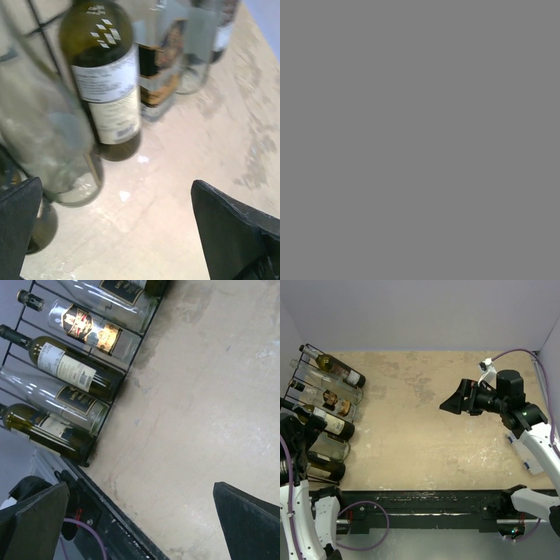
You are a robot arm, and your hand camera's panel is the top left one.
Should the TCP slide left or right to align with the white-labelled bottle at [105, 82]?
left
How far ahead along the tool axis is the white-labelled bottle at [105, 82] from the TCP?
12 centimeters
